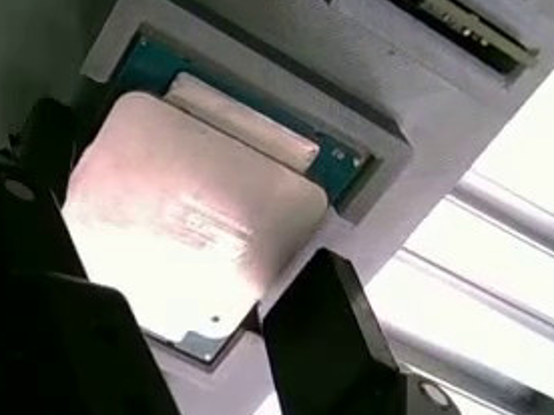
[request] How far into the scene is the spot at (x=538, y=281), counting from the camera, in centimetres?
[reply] 18.7 centimetres
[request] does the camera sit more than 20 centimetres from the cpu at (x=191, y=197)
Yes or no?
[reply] No
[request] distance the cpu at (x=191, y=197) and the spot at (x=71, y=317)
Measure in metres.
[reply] 0.060 metres
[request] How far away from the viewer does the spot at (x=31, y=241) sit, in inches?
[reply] 3.8 inches
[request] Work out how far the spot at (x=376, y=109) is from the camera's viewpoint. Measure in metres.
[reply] 0.153 metres
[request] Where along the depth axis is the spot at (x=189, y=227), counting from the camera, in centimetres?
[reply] 14.5 centimetres
